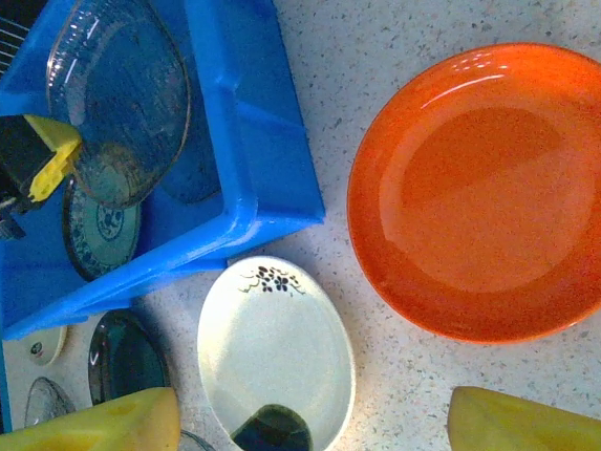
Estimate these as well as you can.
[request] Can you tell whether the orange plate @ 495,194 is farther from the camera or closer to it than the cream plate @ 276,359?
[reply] Closer.
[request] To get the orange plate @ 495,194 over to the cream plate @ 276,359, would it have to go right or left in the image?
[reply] Left.
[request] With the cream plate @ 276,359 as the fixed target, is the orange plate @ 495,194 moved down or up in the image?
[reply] Down.
